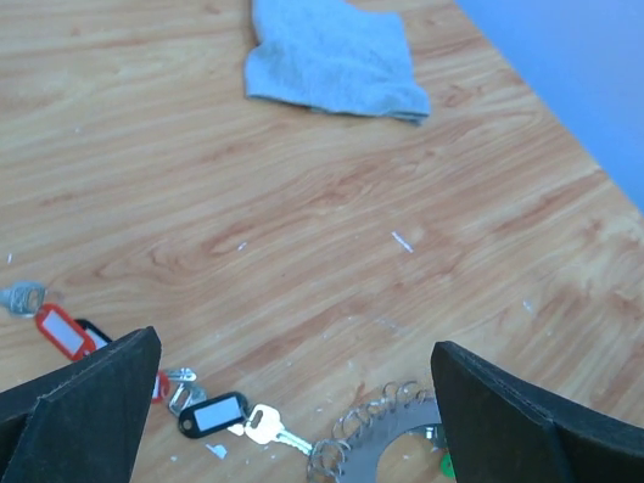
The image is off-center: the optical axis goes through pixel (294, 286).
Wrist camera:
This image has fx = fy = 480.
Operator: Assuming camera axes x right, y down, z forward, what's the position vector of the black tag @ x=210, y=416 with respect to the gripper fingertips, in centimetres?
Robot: -5.5, 6.8, 16.6
